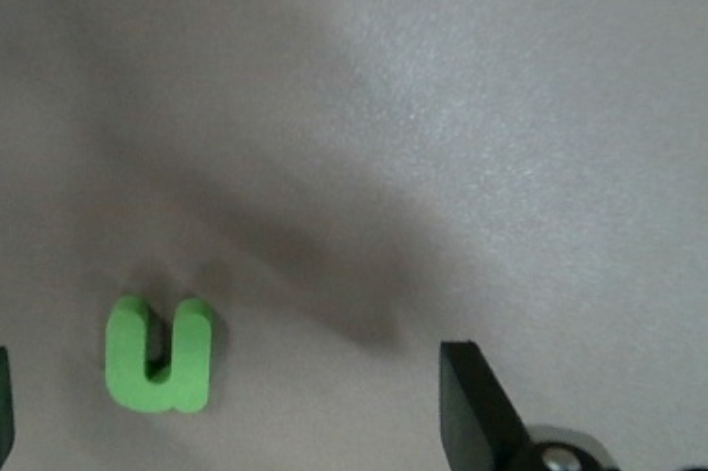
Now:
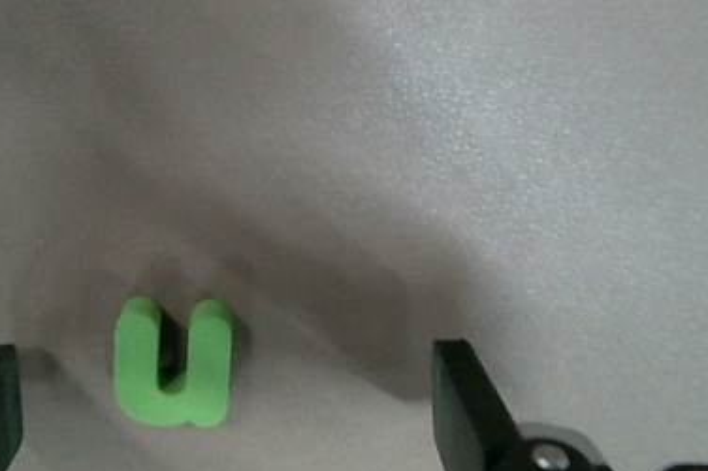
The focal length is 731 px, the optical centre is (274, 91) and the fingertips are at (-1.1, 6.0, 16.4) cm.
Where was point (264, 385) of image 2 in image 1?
[245, 368]
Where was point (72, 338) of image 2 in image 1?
[68, 321]
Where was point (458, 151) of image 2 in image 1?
[439, 148]
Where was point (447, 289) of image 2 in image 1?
[430, 278]
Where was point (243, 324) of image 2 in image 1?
[224, 321]
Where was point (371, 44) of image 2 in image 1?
[349, 45]
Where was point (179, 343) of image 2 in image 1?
[165, 337]
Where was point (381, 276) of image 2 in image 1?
[362, 266]
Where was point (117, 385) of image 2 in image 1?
[108, 374]
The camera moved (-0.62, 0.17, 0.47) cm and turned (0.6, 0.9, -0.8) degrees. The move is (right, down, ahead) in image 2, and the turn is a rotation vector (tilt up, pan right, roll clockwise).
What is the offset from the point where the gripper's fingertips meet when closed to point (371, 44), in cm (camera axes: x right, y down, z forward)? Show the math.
Match in image 1: (349, 45)
Lens distortion: small
With the camera's turn undone = (349, 45) rotated by (-0.6, -0.9, 0.8) degrees = (338, 54)
Parallax in x = 338 - 371 = -33 px
Pixels from centre = 338 - 274 = 64 px
Depth = (focal length * move right - pixels from centre * move ahead) / parallax = (731 * (-0.62) - 64 * 0.47) / (-33) = (-453.22 - 30.08) / (-33) = -483.3 / (-33) = 14.6 cm
Right of the camera = (x - centre x) * depth / focal length = (371 - 274) * 14.6 / 731 = 1.9 cm
Down from the camera = (y - centre y) * depth / focal length = (44 - 91) * 14.6 / 731 = -0.9 cm
Offset = (right, down, depth) - fingertips = (1.9, -0.9, 14.6) - (-1.1, 6.0, 16.4) = (3.0, -6.9, -1.8) cm
If I closed now, would that point be between the fingertips? no
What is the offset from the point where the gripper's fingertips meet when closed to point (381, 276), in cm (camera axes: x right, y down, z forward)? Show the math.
Match in image 1: (362, 266)
Lens distortion: small
With the camera's turn undone = (362, 266) rotated by (-0.6, -0.9, 0.8) degrees = (348, 275)
Parallax in x = 348 - 381 = -33 px
Pixels from centre = 348 - 274 = 74 px
Depth = (focal length * move right - pixels from centre * move ahead) / parallax = (731 * (-0.62) - 74 * 0.47) / (-33) = (-453.22 - 34.78) / (-33) = -488 / (-33) = 14.8 cm
Right of the camera = (x - centre x) * depth / focal length = (381 - 274) * 14.8 / 731 = 2.2 cm
Down from the camera = (y - centre y) * depth / focal length = (276 - 91) * 14.8 / 731 = 3.7 cm
Offset = (right, down, depth) - fingertips = (2.2, 3.7, 14.8) - (-1.1, 6.0, 16.4) = (3.3, -2.3, -1.6) cm
If I closed now, would that point be between the fingertips? no
